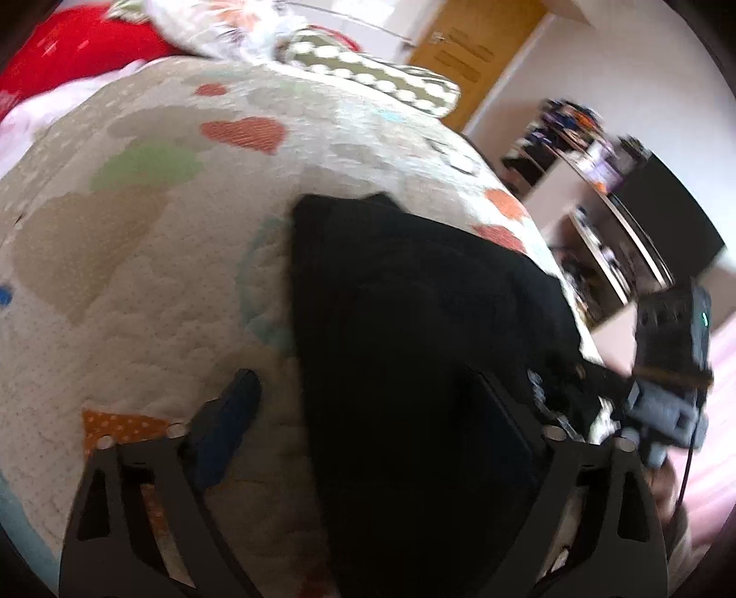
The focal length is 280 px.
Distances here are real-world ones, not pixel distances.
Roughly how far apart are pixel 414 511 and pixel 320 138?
1.048ft

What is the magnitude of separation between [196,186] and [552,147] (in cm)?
224.4

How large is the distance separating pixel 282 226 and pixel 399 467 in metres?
0.150

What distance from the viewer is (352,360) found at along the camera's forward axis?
4.42 inches

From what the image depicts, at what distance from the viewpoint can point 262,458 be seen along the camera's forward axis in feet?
0.313

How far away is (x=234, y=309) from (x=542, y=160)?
2.275 m

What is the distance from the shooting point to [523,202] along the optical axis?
1.533m

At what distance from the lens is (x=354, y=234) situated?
0.155 m

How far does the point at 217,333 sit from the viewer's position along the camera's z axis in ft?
0.382

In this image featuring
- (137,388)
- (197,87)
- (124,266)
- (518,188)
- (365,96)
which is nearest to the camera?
(137,388)

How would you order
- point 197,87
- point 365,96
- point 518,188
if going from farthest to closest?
1. point 518,188
2. point 365,96
3. point 197,87

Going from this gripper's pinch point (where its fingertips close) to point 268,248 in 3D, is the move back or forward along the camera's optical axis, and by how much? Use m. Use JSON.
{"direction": "forward", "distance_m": 0.025}

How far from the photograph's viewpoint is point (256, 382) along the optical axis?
4.23 inches

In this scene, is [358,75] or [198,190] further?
[358,75]

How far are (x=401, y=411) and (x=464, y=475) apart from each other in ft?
0.124

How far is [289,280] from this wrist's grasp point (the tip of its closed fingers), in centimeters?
6.4

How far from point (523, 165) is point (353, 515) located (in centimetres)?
239.4

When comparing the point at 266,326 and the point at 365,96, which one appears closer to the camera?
the point at 266,326

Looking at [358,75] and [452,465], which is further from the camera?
[358,75]

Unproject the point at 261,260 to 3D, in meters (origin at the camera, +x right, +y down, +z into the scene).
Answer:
(-0.057, -0.023, 0.149)

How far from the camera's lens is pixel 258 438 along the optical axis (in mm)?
99

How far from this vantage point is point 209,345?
0.112 m

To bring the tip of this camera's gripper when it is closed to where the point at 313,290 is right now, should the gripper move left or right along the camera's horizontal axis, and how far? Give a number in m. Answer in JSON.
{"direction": "left", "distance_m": 0.024}

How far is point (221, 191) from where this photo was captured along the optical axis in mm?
167

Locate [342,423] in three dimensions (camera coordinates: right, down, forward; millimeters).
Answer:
(-8, 48, 103)

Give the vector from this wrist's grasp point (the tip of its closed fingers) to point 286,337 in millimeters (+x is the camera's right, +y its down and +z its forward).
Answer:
(-37, -17, 0)

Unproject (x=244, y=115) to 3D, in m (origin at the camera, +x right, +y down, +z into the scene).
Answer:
(-0.131, -0.203, 0.241)
